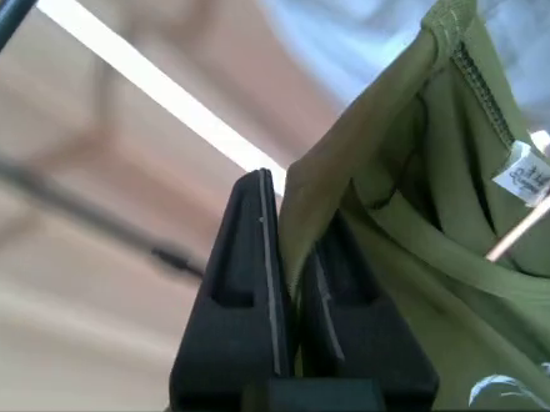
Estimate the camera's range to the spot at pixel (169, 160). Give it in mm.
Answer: 707 millimetres
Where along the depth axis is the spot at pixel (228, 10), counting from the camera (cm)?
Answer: 63.0 centimetres
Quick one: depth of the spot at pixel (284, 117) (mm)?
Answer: 758 millimetres
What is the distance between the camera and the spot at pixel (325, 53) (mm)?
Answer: 717 millimetres
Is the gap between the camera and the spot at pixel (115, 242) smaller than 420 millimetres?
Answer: no
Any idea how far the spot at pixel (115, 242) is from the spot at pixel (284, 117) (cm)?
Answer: 38.5 centimetres
